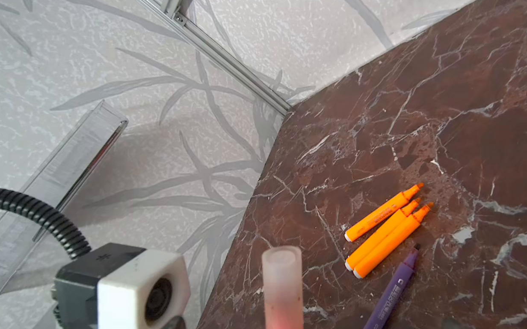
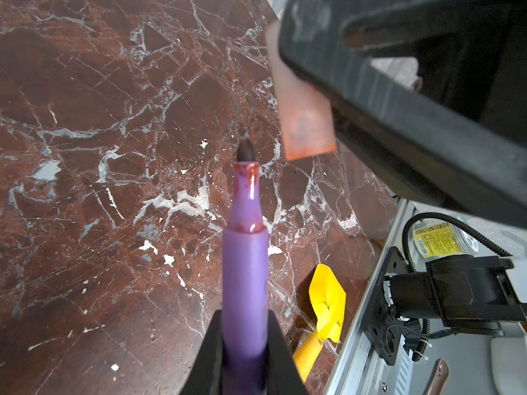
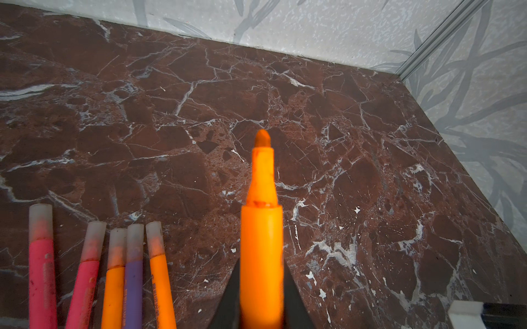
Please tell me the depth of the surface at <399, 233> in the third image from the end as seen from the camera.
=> 31 cm
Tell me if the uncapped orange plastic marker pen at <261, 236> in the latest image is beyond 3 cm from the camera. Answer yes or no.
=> yes
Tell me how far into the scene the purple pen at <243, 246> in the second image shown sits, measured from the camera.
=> 6 cm
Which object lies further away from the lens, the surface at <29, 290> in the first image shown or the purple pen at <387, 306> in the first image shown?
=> the surface at <29, 290> in the first image shown
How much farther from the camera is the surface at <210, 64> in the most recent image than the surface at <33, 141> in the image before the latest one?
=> 20 cm
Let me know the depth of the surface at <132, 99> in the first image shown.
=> 73 cm
